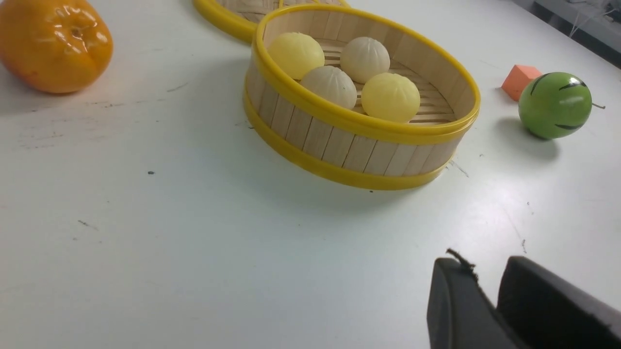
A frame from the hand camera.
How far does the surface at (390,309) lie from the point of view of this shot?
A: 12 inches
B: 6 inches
A
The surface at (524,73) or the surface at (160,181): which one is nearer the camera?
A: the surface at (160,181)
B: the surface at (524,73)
A
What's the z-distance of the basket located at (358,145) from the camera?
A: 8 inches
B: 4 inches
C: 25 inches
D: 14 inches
D
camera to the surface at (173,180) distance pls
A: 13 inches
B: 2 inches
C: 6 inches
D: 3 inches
A
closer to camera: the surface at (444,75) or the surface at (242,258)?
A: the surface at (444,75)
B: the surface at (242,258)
B
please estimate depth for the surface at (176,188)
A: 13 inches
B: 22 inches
A
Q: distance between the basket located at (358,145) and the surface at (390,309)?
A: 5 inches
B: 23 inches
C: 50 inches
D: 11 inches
A
